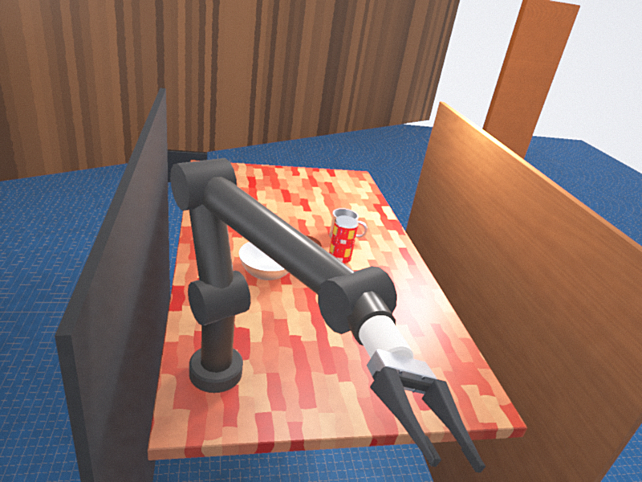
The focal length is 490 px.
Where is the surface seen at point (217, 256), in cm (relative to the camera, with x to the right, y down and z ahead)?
(-17.3, 2.6, 81.0)

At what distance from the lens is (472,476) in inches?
61.90

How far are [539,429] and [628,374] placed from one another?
0.344 meters

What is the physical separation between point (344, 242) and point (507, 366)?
60.3 centimetres

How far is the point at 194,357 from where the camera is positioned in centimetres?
93.2

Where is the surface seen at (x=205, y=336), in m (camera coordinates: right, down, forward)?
(-0.206, 0.172, 0.870)

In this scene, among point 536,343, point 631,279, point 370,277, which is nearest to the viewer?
point 370,277

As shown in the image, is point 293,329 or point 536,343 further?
point 536,343

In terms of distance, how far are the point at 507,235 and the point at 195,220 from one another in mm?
981

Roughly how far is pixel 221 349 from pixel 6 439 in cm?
138.1

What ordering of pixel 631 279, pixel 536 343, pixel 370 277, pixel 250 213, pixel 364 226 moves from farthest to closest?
pixel 364 226 > pixel 536 343 > pixel 631 279 > pixel 250 213 > pixel 370 277

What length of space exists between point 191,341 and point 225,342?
6.78 inches

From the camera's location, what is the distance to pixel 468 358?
3.583 feet

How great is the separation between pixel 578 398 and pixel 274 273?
77.2 cm

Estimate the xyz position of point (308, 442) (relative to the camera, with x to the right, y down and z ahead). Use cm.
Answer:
(-2.2, 35.3, 85.3)

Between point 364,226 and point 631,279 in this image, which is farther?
point 364,226

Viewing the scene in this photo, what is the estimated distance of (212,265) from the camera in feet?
2.663

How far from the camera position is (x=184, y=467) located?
175.0cm

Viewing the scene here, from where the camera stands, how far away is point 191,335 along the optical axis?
3.388 feet

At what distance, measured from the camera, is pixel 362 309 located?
0.629 metres

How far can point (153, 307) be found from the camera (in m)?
1.544

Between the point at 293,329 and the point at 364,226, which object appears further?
the point at 364,226

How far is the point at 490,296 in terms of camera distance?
150.1 centimetres
